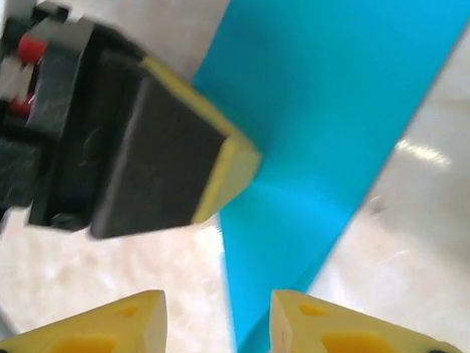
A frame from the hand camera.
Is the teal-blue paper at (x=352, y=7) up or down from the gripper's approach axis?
up
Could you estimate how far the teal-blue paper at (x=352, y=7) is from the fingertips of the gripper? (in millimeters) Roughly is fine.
122 mm
